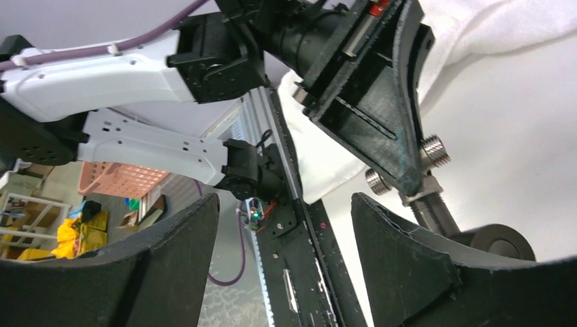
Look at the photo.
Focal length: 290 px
In camera coordinates, pixel 405,97 has a depth of 18.1 cm.
In this image, the depth of pixel 133,160 is roughly 40.3 cm.
In this image, the depth of pixel 277,203 is roughly 56.3 cm.
The estimated distance from pixel 512,155 to pixel 271,187 is 36.2 cm.
Pixel 271,187 sits 54.6 cm from the camera.
Between pixel 33,193 and pixel 308,18, the more distant from the lens is pixel 33,193.
The 3D distance between pixel 308,18 and pixel 405,97 comes to 10.5 cm.
